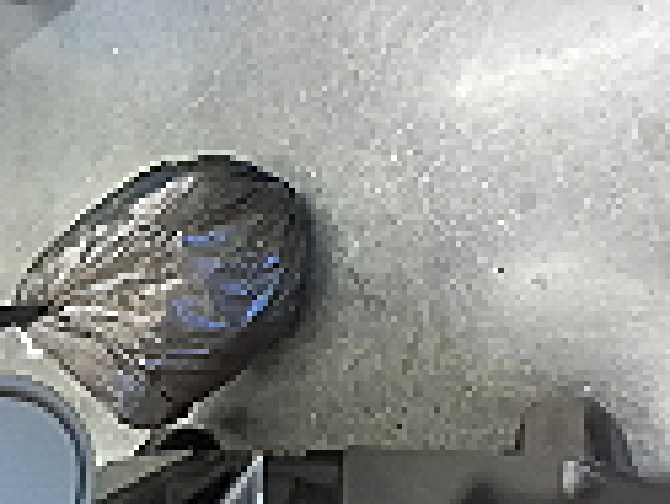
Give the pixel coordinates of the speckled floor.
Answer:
(463, 227)

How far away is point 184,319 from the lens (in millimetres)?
538

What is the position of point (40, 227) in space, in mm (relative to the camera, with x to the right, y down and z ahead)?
(-663, -54, 1106)

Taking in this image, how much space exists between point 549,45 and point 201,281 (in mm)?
445

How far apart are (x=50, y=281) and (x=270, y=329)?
9.88 inches

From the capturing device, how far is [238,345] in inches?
22.35

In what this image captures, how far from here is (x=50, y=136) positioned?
1067 millimetres

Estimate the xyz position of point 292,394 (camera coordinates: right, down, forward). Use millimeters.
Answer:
(-61, 204, 695)

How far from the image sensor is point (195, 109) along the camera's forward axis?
0.796 meters

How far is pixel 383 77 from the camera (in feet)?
1.962

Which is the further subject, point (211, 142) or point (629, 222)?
point (211, 142)

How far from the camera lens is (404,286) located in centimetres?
59.0

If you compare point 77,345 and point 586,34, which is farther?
point 77,345

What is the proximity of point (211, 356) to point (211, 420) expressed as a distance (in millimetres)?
288

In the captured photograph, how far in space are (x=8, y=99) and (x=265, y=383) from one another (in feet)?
3.266

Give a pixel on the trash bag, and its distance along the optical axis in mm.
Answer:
[184, 297], 534 mm

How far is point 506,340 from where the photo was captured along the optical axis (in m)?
0.523

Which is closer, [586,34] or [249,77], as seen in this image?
[586,34]

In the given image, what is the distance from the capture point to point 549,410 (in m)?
0.422
